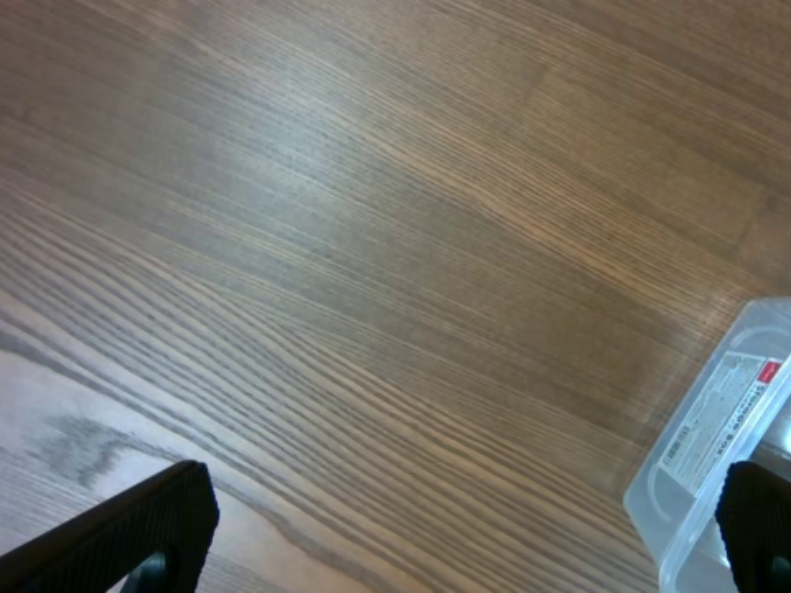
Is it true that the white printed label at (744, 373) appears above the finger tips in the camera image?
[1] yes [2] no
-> [1]
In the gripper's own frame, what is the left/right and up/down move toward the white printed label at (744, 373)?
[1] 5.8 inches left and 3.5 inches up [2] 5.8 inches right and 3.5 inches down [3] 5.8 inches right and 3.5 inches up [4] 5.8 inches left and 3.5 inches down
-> [2]
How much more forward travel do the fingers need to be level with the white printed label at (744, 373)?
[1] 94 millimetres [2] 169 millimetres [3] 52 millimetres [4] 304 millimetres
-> [2]
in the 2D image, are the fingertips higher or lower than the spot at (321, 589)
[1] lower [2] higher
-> [2]
